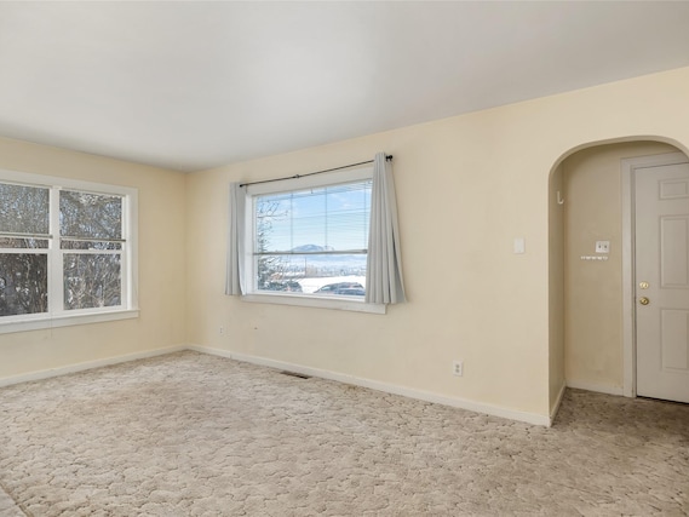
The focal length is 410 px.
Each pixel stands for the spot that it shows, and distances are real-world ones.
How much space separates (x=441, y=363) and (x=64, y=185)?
436 centimetres

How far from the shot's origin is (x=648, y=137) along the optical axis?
2.72 metres

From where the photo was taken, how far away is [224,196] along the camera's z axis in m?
5.26

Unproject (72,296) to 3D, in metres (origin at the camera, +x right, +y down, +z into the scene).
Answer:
(-3.06, 0.42, 4.59)

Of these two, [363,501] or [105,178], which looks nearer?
[363,501]

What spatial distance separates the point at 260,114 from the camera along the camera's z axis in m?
3.38

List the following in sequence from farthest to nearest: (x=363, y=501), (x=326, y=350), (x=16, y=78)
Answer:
(x=326, y=350), (x=16, y=78), (x=363, y=501)

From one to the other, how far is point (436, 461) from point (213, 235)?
397cm

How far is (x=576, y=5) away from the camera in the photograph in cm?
194

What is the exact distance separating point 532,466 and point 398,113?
2.72 metres

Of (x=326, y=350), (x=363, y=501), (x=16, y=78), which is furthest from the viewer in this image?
(x=326, y=350)

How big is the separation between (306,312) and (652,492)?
3166 millimetres

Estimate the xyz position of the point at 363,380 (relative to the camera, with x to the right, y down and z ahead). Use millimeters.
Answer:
(191, 1206, 4023)

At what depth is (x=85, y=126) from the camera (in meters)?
3.64

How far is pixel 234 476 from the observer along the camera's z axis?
2.39 meters

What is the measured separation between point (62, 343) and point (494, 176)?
15.5 feet

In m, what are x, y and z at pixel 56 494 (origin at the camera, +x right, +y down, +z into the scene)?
(-1.55, 1.27, 2.20)

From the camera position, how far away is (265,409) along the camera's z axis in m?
3.42

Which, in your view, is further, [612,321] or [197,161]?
[197,161]

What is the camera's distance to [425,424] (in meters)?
3.10

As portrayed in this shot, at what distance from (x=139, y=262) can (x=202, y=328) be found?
1.18 m

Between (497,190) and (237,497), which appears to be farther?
(497,190)

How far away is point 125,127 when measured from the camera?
12.1 ft
